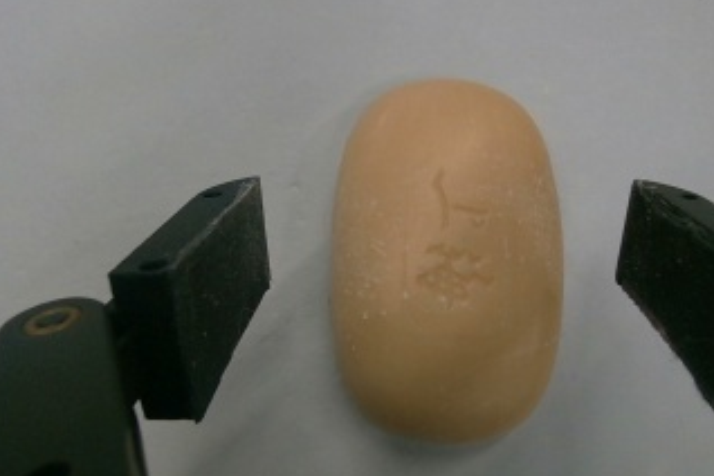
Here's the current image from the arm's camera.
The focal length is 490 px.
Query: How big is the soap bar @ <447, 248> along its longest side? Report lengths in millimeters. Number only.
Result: 90
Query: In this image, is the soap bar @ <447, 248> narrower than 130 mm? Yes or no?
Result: Yes
